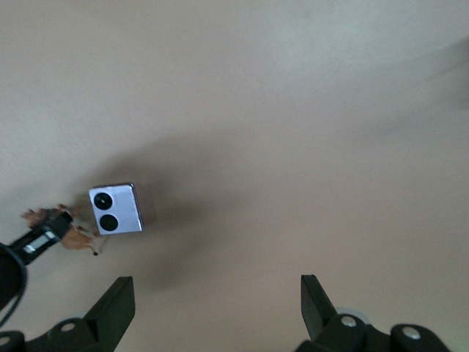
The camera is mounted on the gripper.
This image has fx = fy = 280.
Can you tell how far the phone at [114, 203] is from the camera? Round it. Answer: about 0.46 metres
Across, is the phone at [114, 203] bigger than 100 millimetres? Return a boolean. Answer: false
